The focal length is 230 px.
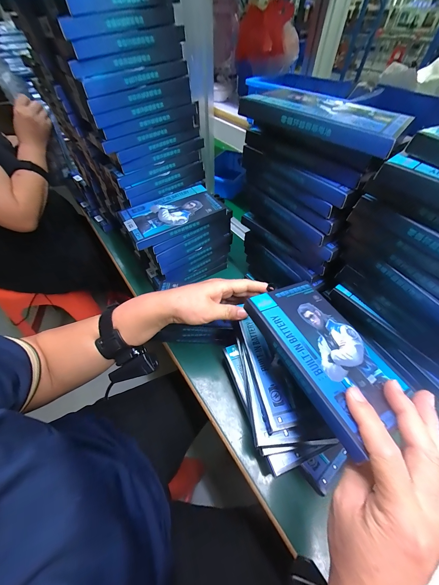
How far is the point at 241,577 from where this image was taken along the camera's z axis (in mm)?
369

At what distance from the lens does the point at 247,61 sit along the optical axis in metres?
0.557

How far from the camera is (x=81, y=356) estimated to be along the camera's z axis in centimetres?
31.3

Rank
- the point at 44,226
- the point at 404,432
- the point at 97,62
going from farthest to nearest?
the point at 44,226 > the point at 97,62 > the point at 404,432

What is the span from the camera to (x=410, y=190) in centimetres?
20.1

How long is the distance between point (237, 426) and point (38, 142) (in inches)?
31.80

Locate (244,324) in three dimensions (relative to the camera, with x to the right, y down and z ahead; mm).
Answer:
(35, 44, 318)

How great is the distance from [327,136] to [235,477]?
3.293 ft

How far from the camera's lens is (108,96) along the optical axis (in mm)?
312

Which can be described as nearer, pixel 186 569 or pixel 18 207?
pixel 186 569

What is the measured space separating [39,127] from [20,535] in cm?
76.0

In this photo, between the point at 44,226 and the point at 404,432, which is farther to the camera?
the point at 44,226

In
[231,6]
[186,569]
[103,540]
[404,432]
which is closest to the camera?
[404,432]

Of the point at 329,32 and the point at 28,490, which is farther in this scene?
the point at 329,32

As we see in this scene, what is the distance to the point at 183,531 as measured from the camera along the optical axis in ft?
1.354

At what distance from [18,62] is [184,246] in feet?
2.529

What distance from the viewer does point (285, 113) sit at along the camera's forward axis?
23.7 cm

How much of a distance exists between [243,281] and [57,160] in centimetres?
69.5

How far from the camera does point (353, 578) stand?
0.153m

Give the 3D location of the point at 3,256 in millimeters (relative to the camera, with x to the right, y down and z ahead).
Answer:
(-676, -114, 716)

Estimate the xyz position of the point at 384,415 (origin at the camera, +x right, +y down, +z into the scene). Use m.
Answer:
(0.138, 0.103, 0.191)

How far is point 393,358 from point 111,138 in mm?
495

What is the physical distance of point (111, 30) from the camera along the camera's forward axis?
290 mm
